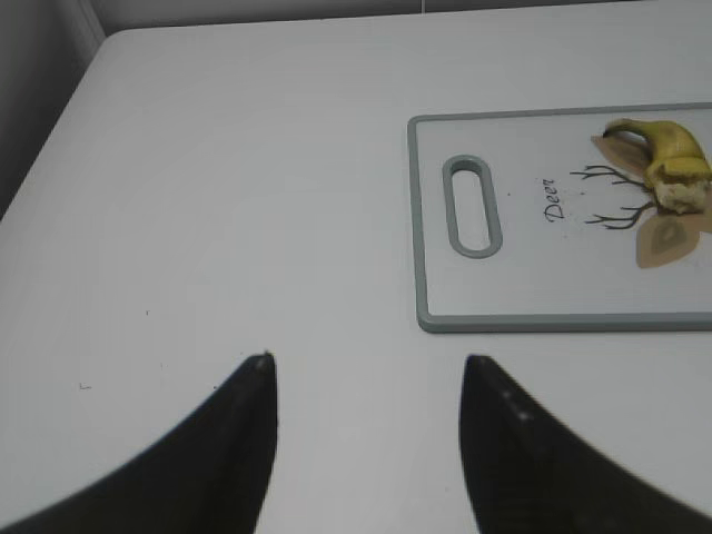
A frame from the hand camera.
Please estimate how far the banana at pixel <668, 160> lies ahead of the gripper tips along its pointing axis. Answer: about 32.2 cm
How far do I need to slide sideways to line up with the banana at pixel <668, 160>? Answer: right by 23.4 cm
